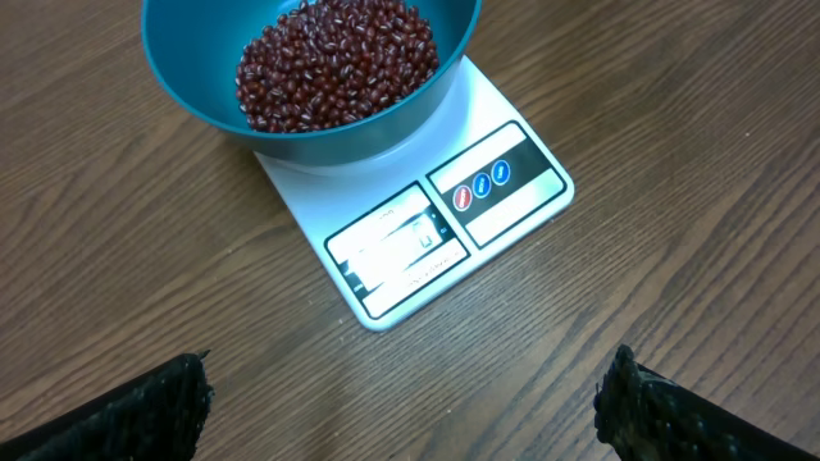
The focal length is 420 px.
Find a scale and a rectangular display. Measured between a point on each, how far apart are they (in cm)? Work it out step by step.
Scale: at (408, 215), depth ≈ 24.9 cm
Rectangular display: at (397, 249), depth ≈ 24.4 cm
Difference across the image ≈ 2.1 cm
Depth difference = 24.9 - 24.4 = 0.5 cm
Total distance = √(difference across the image² + depth difference²) = √(2.1² + 0.5²) = 2.2 cm
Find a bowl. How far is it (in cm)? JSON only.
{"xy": [197, 32], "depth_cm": 23.4}
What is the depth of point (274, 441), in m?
0.230
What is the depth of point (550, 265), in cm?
25.2
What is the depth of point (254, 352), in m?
0.247
